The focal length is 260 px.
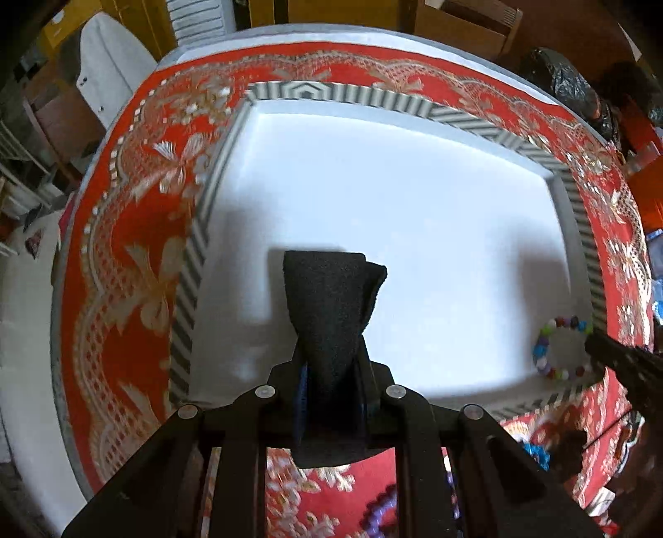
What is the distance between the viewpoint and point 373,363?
0.096m

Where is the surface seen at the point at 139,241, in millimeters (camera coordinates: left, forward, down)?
(143, 149, -27)

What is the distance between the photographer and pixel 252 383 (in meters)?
0.133

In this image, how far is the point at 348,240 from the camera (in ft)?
0.517

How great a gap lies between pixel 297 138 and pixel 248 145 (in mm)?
38

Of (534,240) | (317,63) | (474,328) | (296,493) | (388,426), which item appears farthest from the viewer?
(317,63)

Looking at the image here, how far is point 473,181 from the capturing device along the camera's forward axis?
181 millimetres

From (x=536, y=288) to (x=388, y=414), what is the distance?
0.181 meters

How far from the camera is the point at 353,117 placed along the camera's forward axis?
7.11 inches

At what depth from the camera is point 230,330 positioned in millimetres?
139

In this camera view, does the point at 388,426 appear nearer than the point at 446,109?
Yes

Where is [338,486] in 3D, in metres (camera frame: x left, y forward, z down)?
(-0.004, 0.121, 0.131)

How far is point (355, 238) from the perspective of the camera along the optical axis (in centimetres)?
15.8

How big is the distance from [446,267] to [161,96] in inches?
13.79

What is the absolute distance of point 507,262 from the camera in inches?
6.50

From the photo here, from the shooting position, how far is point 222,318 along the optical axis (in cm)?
14.0

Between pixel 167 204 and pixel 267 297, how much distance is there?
110 millimetres

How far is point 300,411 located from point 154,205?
0.598ft

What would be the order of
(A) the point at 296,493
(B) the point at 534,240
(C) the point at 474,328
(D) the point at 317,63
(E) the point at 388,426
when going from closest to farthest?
(E) the point at 388,426 → (A) the point at 296,493 → (C) the point at 474,328 → (B) the point at 534,240 → (D) the point at 317,63

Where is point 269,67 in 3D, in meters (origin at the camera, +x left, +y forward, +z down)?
(0.070, 0.208, -0.238)

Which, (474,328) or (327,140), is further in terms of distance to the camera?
(327,140)

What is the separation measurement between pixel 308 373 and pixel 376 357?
0.064 metres
